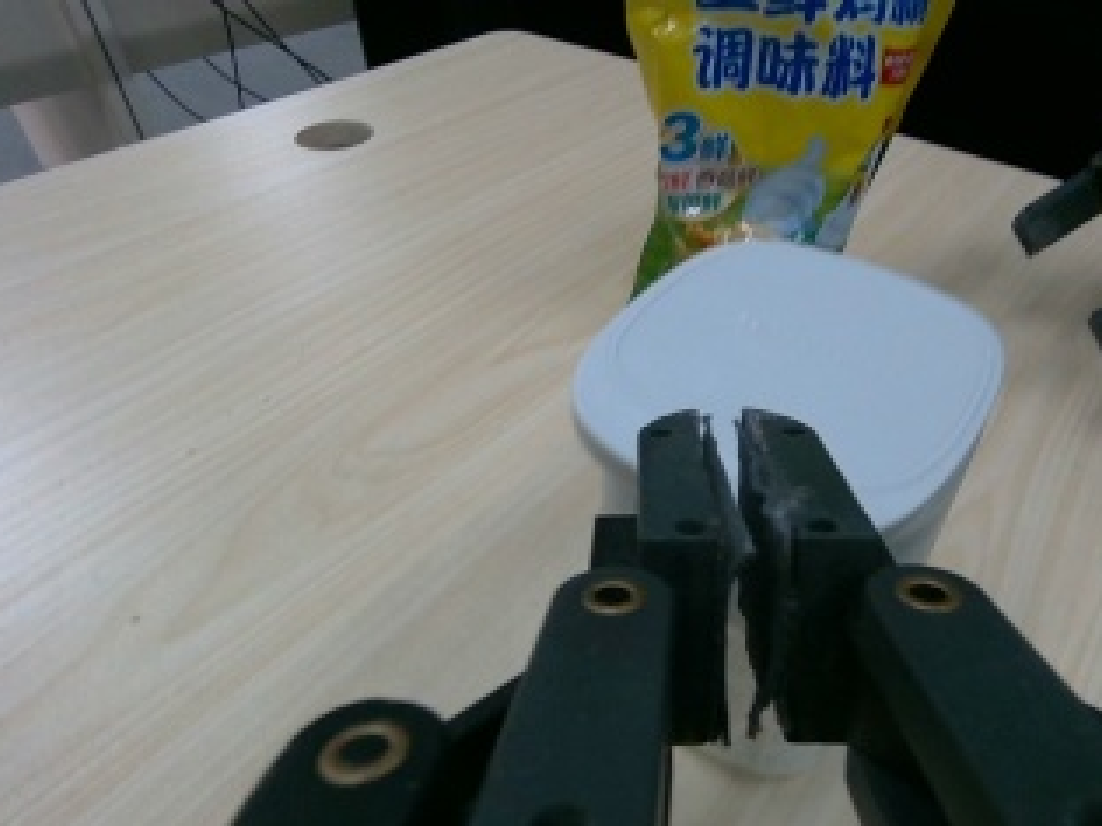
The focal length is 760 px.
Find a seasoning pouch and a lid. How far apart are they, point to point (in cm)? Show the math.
Seasoning pouch: pixel (781, 78), depth ≈ 27.4 cm
Lid: pixel (778, 327), depth ≈ 16.0 cm
Difference in the image plane ≈ 10.6 cm
Depth difference = 27.4 - 16.0 = 11.4 cm
Straight-line distance = √(difference in the image plane² + depth difference²) = √(10.6² + 11.4²) = 15.6 cm
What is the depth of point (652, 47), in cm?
27.1
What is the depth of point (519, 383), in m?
0.321
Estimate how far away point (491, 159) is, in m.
0.486
